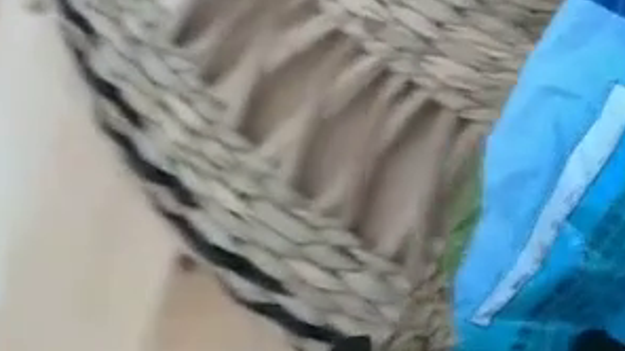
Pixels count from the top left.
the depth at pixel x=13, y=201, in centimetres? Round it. 20cm
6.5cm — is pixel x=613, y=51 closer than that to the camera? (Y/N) N
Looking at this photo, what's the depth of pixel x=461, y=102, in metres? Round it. 0.14m
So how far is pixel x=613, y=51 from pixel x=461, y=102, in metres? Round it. 0.04m
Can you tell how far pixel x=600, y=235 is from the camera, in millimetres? 95mm
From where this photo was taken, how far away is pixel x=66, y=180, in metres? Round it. 0.19m
